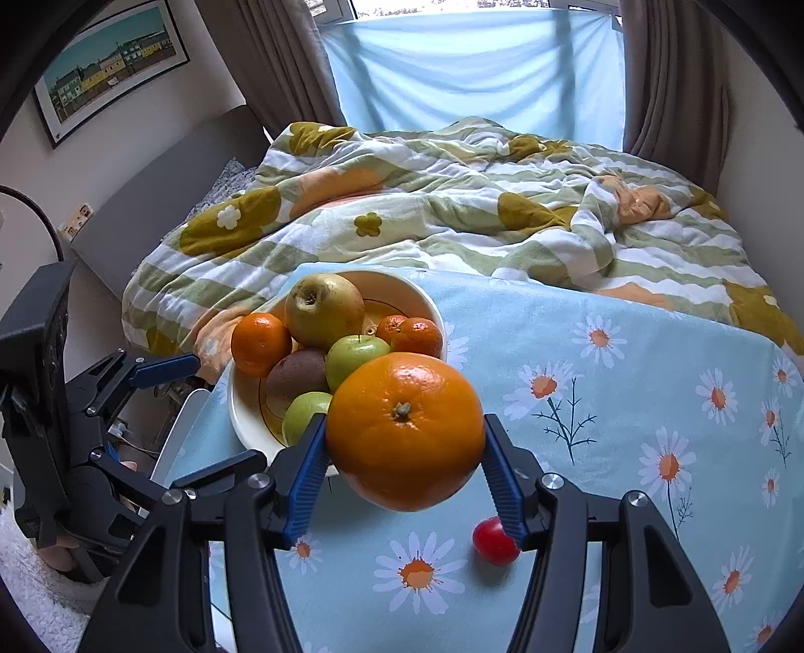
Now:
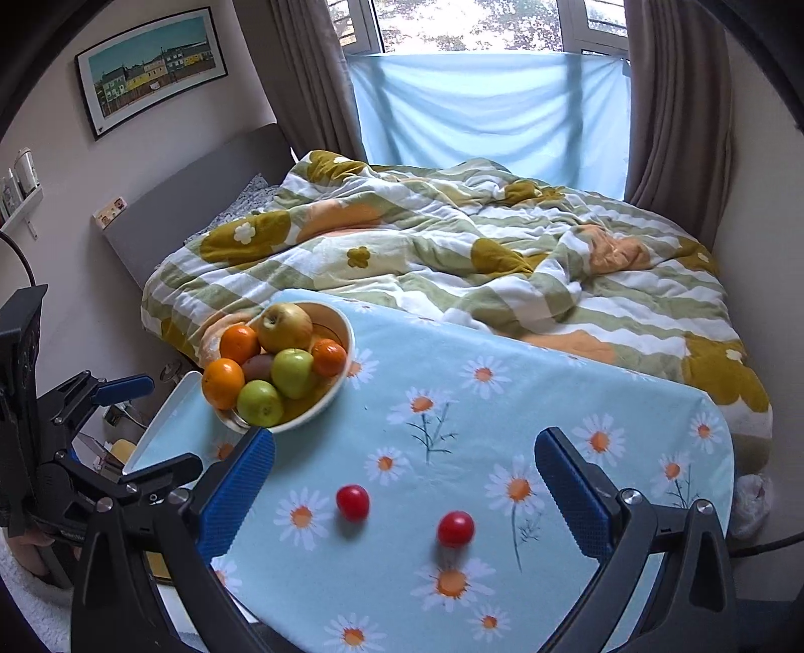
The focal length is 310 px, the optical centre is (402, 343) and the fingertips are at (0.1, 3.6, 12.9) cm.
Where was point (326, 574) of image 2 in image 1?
[471, 636]
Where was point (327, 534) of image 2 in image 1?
[462, 588]
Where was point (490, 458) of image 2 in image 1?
[636, 438]
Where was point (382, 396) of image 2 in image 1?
[487, 383]
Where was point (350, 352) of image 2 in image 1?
[438, 329]
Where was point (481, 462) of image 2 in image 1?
[628, 445]
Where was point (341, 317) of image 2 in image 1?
[407, 283]
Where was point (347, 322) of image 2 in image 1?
[418, 288]
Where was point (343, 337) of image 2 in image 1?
[415, 310]
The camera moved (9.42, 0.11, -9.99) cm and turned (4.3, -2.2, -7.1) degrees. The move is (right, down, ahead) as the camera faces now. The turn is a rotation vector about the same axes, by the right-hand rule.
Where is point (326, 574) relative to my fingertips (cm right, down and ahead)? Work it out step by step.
Match in image 1: (471, 636)
Lens distortion: too large to triangulate
Depth ~ 21.5 cm
Right of the camera ~ -6.8 cm
Down from the camera ~ 20.8 cm
Offset = (right, down, depth) - fingertips = (-6.8, 20.8, 21.5) - (0.1, 3.6, 12.9) = (-6.9, 17.2, 8.6) cm
Between the fingers? no
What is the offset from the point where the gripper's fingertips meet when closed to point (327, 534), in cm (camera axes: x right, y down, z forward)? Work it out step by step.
Match in image 1: (462, 588)
Lens distortion: too large to triangulate
Depth ~ 24.3 cm
Right of the camera ~ -7.0 cm
Down from the camera ~ 17.8 cm
Offset = (right, down, depth) - fingertips = (-7.0, 17.8, 24.3) - (0.1, 3.6, 12.9) = (-7.1, 14.2, 11.4) cm
Between the fingers? no
